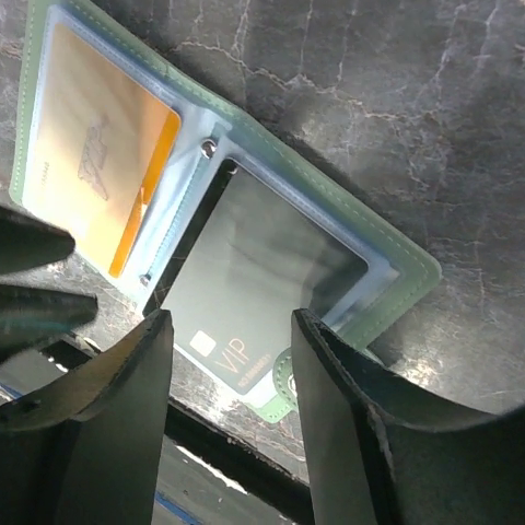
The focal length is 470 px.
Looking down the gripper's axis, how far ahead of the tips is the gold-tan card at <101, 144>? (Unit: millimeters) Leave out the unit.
60

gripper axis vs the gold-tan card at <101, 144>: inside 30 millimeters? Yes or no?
no

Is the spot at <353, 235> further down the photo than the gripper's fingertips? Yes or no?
no

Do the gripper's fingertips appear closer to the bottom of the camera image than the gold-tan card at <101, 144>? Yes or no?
yes

